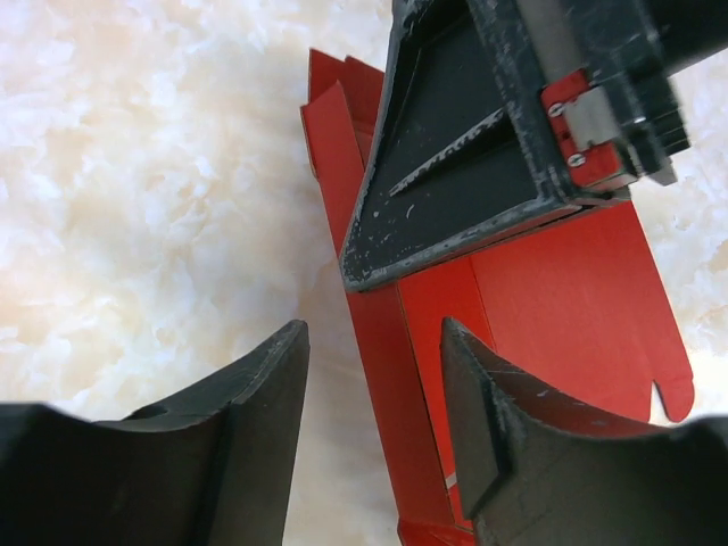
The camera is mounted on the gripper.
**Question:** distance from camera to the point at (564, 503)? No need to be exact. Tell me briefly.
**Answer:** 6 centimetres from the camera.

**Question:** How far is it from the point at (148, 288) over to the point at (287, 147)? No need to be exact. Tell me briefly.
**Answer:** Looks like 11 centimetres.

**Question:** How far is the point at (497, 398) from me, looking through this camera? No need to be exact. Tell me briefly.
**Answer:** 8 centimetres or so.

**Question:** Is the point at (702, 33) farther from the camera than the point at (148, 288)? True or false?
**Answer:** false

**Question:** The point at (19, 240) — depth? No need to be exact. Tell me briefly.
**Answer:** Depth: 23 centimetres.

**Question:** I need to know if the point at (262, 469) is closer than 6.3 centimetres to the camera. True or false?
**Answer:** false

